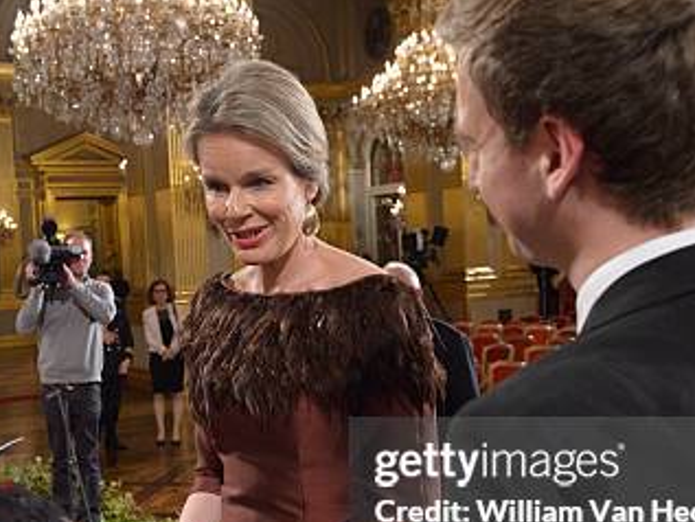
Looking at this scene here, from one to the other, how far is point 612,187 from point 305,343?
3.27ft

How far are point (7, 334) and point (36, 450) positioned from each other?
7.10 meters

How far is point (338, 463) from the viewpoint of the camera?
180 centimetres

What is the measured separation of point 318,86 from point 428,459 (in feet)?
55.9

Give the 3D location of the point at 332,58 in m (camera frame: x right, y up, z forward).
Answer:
(-0.30, 3.56, 18.88)

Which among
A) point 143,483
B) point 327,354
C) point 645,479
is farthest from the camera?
point 143,483

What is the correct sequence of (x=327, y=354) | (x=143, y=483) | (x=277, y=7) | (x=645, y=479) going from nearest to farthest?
(x=645, y=479), (x=327, y=354), (x=143, y=483), (x=277, y=7)

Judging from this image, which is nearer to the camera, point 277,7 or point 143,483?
point 143,483

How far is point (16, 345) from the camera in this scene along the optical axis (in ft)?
51.8

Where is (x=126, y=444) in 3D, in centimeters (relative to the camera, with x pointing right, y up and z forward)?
(-208, -172, 963)

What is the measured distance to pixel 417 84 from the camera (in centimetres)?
1125

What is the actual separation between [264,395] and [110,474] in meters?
6.82

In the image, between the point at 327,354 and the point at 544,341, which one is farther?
the point at 544,341

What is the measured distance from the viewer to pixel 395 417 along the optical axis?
182cm

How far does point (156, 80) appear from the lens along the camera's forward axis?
739cm

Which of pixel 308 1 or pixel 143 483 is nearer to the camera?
pixel 143 483

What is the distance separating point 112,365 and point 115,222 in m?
9.07

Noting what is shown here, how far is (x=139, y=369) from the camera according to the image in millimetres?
14251

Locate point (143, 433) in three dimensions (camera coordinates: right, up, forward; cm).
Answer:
(-203, -172, 1025)

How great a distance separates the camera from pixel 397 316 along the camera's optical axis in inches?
71.9

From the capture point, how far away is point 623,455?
32.0 inches

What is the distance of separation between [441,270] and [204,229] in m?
5.79

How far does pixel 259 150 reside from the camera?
1857 millimetres
